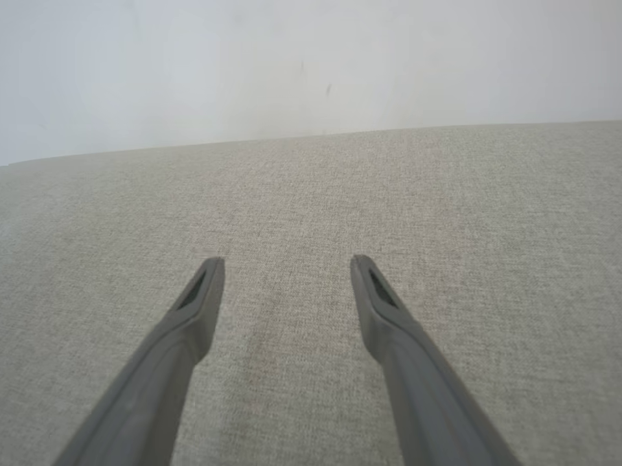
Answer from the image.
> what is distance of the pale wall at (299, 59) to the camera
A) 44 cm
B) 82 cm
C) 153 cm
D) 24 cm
A
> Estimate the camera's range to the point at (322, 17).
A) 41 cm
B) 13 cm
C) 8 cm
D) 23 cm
A
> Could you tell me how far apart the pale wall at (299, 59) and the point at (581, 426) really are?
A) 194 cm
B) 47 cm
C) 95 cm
B
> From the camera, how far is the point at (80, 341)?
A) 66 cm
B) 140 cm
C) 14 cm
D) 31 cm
C
